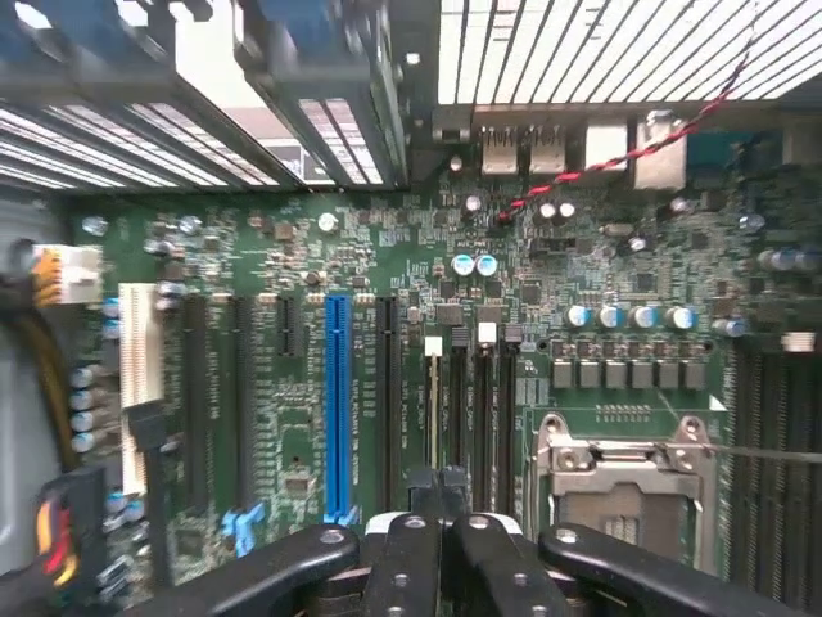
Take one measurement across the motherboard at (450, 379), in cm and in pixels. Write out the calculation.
Physical span ≈ 27.5 cm
Edge pixels: (72, 398), (735, 365)
Apparent span = √((735 − 72)² + (398 − 365)²) = 664 px
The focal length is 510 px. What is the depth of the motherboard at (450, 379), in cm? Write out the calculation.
Distance from the camera = focal length × physical span ÷ apparent span = 510 × 27.5 ÷ 664 = 21.1 cm
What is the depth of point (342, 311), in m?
0.203
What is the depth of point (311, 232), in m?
0.211
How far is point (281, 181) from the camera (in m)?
0.194
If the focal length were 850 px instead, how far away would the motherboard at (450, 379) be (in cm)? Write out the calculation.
Distance from the camera = focal length × physical span ÷ apparent span = 850 × 27.5 ÷ 664 = 35.2 cm
